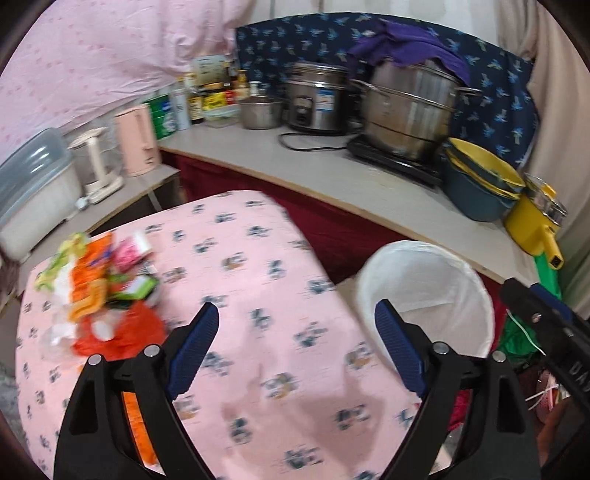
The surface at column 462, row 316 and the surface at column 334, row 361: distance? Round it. Going straight from the surface at column 462, row 316 to the surface at column 334, row 361 covers 11 inches.
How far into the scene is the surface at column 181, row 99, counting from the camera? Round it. Relative to the camera, the surface at column 181, row 99 sits at a depth of 29 inches.
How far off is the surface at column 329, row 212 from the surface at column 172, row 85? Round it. Going straight from the surface at column 172, row 85 to the surface at column 329, row 212 covers 39 inches.
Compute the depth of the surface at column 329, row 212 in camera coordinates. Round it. Looking through the camera, the surface at column 329, row 212 is about 23 inches away.
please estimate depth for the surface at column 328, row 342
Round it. The distance between the lens and the surface at column 328, row 342 is 10 inches.
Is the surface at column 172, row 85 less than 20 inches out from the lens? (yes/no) no
